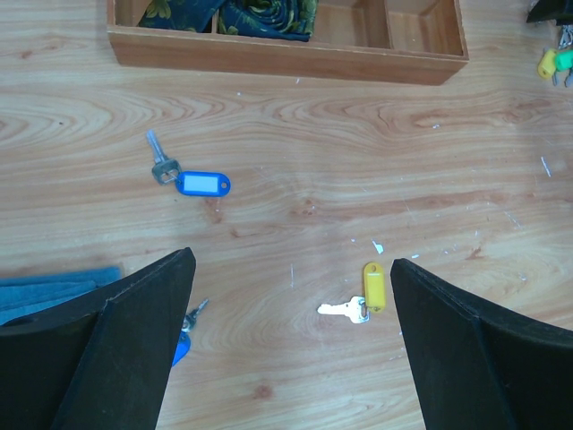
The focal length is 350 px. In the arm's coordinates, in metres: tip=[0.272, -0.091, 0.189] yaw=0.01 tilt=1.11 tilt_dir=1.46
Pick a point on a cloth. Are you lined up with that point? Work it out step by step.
Cloth: at (24, 296)
Spot straight below the gripper: (248, 281)
Error right in the picture ≈ -0.164 m
Error up in the picture ≈ -0.018 m
Picture right, in the arm's axes = (cos(yaw), sin(yaw)) = (cos(0.01), sin(0.01)) = (1.000, 0.010)
Picture up, in the arm's axes = (-sin(yaw), cos(yaw)) = (-0.010, 1.000)
Move = error right × picture right + error up × picture up = -0.164 × (1.000, 0.010) + (-0.018) × (-0.010, 1.000) = (-0.164, -0.020) m
New position = tip + move = (0.272, -0.091) + (-0.164, -0.020) = (0.108, -0.111) m
Length of the move = √((-0.164)² + (-0.020)²) = 0.165 m
Lined up (within 0.02 m)? 0.165 ≥ 0.02, so no
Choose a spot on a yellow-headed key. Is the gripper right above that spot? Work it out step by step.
Yellow-headed key: at (374, 291)
Spot straight below the gripper: (248, 281)
Error right in the picture ≈ 0.124 m
Error up in the picture ≈ -0.007 m
Picture right, in the arm's axes = (cos(yaw), sin(yaw)) = (cos(0.01), sin(0.01)) = (1.000, 0.010)
Picture up, in the arm's axes = (-sin(yaw), cos(yaw)) = (-0.010, 1.000)
Move = error right × picture right + error up × picture up = 0.124 × (1.000, 0.010) + (-0.007) × (-0.010, 1.000) = (0.124, -0.006) m
New position = tip + move = (0.272, -0.091) + (0.124, -0.006) = (0.396, -0.097) m
Length of the move = √(0.124² + (-0.006)²) = 0.124 m
Lined up (within 0.02 m)? 0.124 ≥ 0.02, so no
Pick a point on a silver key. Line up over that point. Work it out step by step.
Silver key: at (351, 309)
Spot straight below the gripper: (248, 281)
Error right in the picture ≈ 0.101 m
Error up in the picture ≈ -0.024 m
Picture right, in the arm's axes = (cos(yaw), sin(yaw)) = (cos(0.01), sin(0.01)) = (1.000, 0.010)
Picture up, in the arm's axes = (-sin(yaw), cos(yaw)) = (-0.010, 1.000)
Move = error right × picture right + error up × picture up = 0.101 × (1.000, 0.010) + (-0.024) × (-0.010, 1.000) = (0.101, -0.023) m
New position = tip + move = (0.272, -0.091) + (0.101, -0.023) = (0.373, -0.114) m
Length of the move = √(0.101² + (-0.023)²) = 0.104 m
Already lined up (within 0.02 m)? 0.104 ≥ 0.02, so no
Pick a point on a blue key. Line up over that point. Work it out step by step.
Blue key: at (208, 184)
Spot straight below the gripper: (248, 281)
Error right in the picture ≈ -0.041 m
Error up in the picture ≈ 0.085 m
Picture right, in the arm's axes = (cos(yaw), sin(yaw)) = (cos(0.01), sin(0.01)) = (1.000, 0.010)
Picture up, in the arm's axes = (-sin(yaw), cos(yaw)) = (-0.010, 1.000)
Move = error right × picture right + error up × picture up = -0.041 × (1.000, 0.010) + 0.085 × (-0.010, 1.000) = (-0.042, 0.085) m
New position = tip + move = (0.272, -0.091) + (-0.042, 0.085) = (0.230, -0.006) m
Length of the move = √((-0.042)² + 0.085²) = 0.095 m
Already lined up (within 0.02 m)? 0.095 ≥ 0.02, so no
